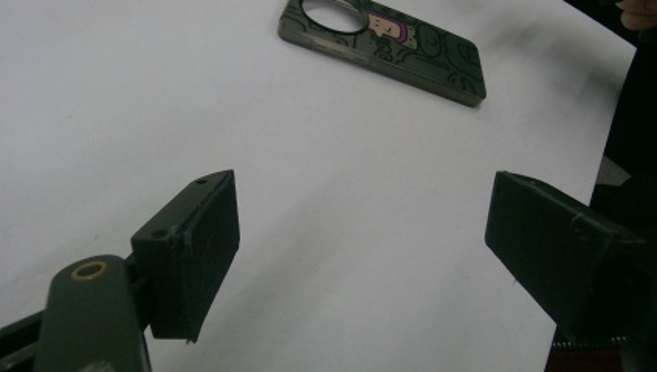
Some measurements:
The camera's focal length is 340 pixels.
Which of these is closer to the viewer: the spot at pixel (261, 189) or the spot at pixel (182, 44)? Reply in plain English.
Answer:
That would be the spot at pixel (261, 189).
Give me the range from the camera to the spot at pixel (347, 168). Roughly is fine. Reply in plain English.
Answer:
Roughly 194 millimetres from the viewpoint.
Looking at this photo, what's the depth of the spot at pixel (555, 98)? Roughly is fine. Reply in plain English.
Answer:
The spot at pixel (555, 98) sits about 307 millimetres away.
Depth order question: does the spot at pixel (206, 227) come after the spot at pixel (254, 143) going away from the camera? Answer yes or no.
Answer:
No.
